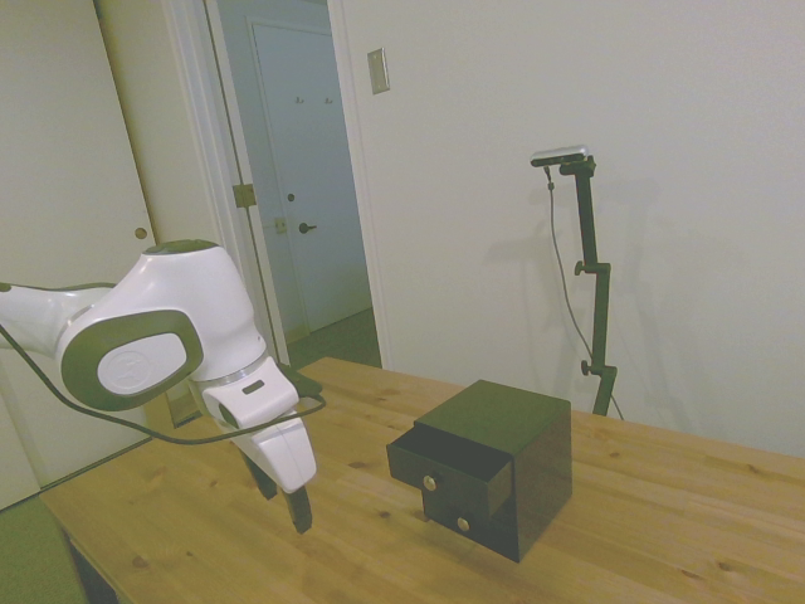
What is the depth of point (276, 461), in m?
0.477
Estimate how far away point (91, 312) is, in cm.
42.9
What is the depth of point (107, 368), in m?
0.411
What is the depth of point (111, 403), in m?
0.424
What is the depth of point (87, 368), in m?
0.406
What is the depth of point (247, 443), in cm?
54.6
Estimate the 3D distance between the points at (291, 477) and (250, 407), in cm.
8.2
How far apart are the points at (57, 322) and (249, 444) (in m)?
0.222
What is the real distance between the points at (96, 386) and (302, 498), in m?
0.252
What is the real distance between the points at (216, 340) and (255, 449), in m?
0.131
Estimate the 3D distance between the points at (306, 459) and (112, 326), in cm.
21.7
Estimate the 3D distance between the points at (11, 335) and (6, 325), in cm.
1.1
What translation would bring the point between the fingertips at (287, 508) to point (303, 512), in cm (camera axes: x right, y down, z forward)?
3.0, -1.5, -4.7
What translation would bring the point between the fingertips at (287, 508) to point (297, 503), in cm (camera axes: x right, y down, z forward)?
2.5, -3.0, -5.9
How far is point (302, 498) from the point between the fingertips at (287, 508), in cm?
7.2
